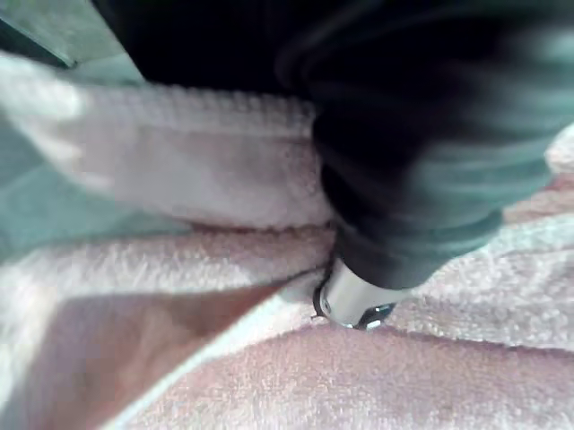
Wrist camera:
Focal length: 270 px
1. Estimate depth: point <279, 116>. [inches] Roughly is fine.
It's about 4 inches away.
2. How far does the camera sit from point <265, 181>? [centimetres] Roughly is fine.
Roughly 12 centimetres.
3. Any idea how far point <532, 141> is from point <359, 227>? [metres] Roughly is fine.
Close to 0.04 metres.
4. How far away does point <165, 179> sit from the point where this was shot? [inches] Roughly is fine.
Approximately 5 inches.
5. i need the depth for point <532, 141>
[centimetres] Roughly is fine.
Approximately 5 centimetres.
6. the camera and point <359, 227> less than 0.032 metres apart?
no
